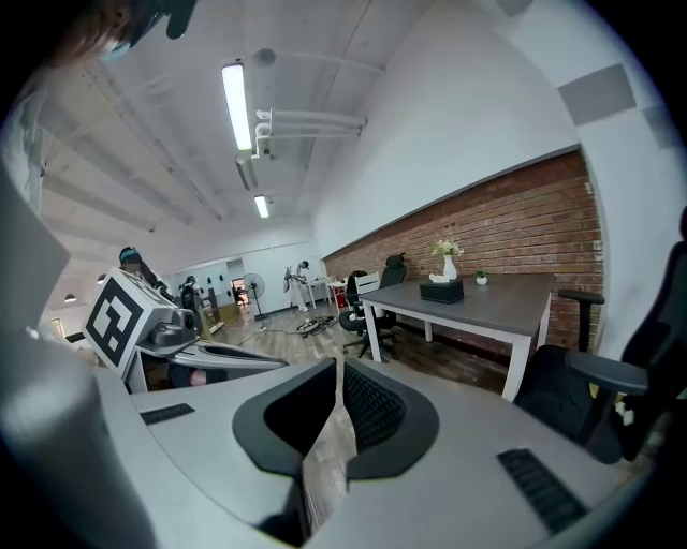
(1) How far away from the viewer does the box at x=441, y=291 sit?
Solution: 0.73m
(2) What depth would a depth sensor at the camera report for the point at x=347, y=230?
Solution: 2.88m
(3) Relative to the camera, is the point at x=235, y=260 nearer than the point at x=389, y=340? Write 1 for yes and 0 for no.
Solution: 0
